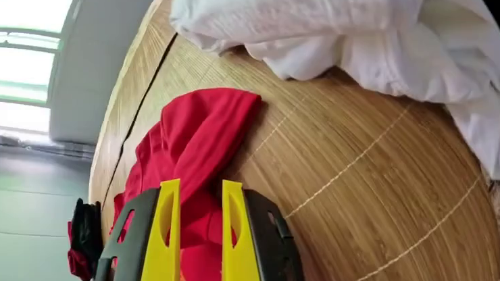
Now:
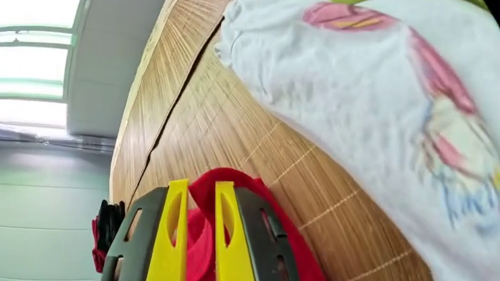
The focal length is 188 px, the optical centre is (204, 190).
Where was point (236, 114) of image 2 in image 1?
[194, 83]
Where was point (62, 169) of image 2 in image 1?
[42, 175]
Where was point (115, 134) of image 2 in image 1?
[96, 140]
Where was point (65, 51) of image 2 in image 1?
[52, 56]
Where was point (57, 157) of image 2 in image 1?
[38, 162]
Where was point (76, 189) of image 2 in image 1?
[55, 195]
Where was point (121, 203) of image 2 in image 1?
[97, 203]
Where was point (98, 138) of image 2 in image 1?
[80, 144]
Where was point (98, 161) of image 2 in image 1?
[78, 168]
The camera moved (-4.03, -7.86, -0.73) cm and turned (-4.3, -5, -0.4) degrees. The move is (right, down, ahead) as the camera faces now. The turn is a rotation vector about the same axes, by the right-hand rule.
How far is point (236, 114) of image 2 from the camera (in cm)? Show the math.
Same point in image 1: (194, 83)
Lens distortion: too large to triangulate
Depth by eye: about 27.5 cm
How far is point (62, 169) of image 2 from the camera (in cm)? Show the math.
Same point in image 1: (42, 175)
Lens distortion: too large to triangulate
Depth by eye: about 204.9 cm
